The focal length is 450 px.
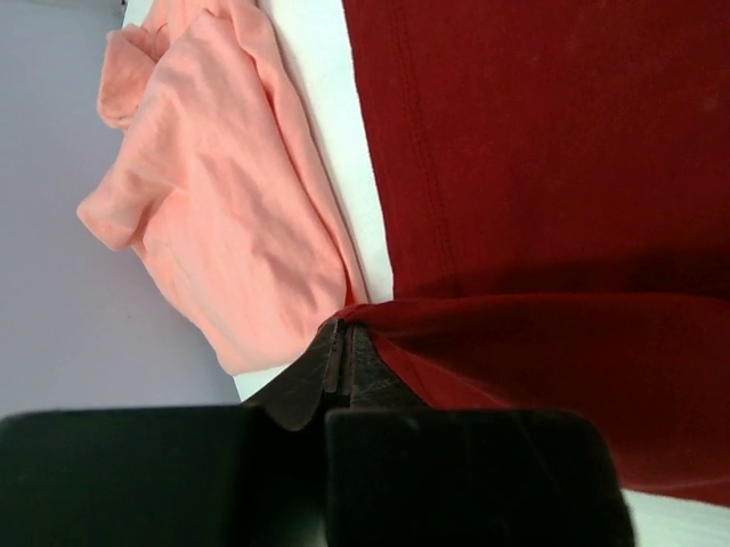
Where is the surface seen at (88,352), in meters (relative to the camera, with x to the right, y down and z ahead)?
(-0.245, 0.064, 0.387)

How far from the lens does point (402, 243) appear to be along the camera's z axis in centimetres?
19.6

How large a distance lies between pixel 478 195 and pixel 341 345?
0.080m

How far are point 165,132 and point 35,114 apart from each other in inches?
9.17

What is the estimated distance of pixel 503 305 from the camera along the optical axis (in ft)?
0.449

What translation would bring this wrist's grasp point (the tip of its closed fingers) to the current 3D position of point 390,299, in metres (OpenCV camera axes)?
(0.017, -0.007, 0.067)

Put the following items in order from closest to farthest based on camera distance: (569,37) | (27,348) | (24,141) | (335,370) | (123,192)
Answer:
(335,370) < (569,37) < (123,192) < (27,348) < (24,141)

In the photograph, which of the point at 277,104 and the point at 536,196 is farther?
the point at 277,104

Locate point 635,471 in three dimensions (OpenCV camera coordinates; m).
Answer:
(0.076, 0.055, 0.126)

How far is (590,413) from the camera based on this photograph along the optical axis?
13.0 cm

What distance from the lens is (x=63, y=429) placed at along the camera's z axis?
3.4 centimetres

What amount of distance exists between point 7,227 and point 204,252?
0.742ft

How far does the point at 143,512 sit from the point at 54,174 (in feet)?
1.540

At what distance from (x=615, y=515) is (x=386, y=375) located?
68 millimetres

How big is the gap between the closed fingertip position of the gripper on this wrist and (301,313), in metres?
0.082

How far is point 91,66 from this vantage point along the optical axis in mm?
434

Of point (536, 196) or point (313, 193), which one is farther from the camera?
point (313, 193)

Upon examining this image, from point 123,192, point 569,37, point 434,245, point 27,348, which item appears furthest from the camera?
point 27,348

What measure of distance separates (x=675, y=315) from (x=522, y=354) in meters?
0.042

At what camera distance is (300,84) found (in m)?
0.230

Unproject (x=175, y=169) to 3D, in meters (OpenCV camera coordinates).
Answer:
(-0.125, -0.072, 0.288)

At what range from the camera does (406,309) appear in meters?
0.147

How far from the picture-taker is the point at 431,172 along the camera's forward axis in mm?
175

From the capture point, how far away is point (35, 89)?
40.4 cm

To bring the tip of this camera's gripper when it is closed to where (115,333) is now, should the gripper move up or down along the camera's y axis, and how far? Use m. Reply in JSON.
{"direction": "down", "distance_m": 0.032}

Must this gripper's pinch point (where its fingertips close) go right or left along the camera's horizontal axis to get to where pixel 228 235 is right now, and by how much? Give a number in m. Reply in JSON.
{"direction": "left", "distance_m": 0.071}

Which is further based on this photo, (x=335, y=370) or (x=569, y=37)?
(x=569, y=37)
